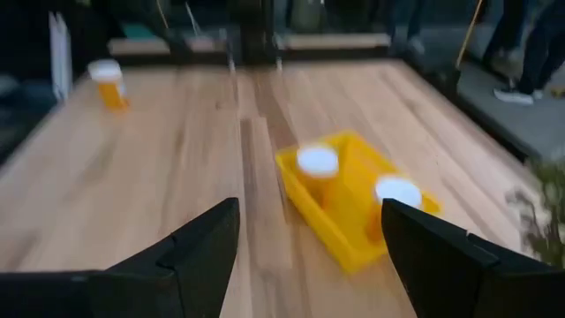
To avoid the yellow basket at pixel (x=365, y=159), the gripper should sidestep left.
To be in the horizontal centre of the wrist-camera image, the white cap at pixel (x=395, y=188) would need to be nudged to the left.
